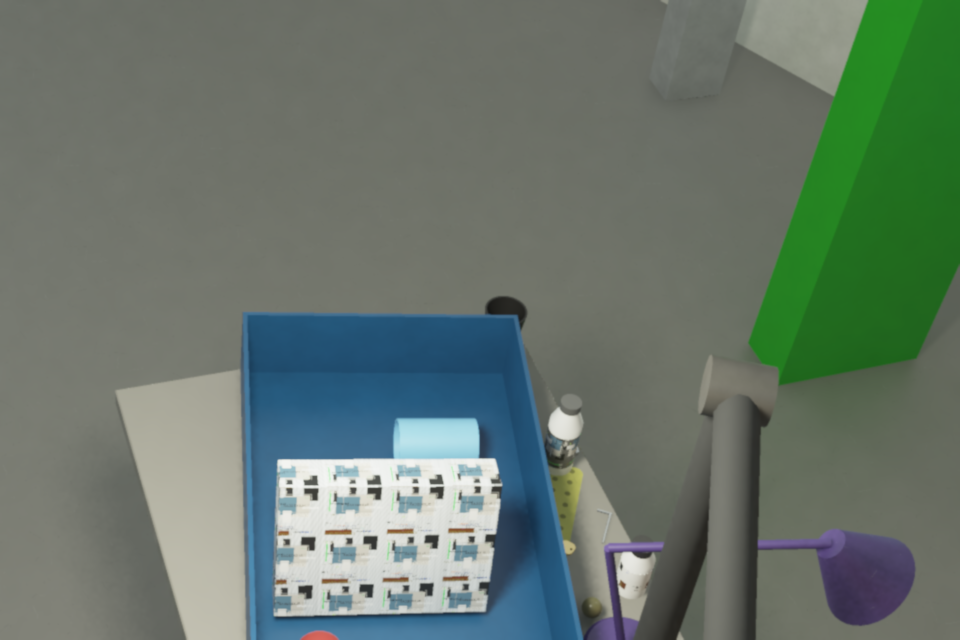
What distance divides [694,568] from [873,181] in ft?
5.463

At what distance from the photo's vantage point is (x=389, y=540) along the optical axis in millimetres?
1978

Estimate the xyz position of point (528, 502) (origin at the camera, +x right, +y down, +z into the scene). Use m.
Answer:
(0.068, 0.255, 2.209)

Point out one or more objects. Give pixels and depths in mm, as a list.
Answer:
- ball (591, 607): 2078 mm
- box (384, 536): 1974 mm

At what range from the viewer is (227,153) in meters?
3.911

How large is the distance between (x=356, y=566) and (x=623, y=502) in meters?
1.347

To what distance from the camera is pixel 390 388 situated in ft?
7.701

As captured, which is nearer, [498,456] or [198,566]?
[198,566]

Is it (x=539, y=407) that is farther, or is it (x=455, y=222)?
(x=455, y=222)

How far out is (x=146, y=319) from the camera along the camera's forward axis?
3456mm

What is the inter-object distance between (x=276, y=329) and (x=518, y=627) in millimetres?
560

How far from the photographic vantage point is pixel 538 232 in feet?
12.635

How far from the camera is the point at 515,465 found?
2.270 metres

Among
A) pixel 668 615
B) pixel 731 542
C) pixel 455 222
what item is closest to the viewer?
pixel 731 542

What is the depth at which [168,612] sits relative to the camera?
2.915 meters

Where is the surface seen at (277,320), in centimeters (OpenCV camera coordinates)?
(-29.0, 0.1, 226.6)

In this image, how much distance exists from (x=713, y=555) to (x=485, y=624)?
663 mm

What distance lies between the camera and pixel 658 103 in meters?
4.318
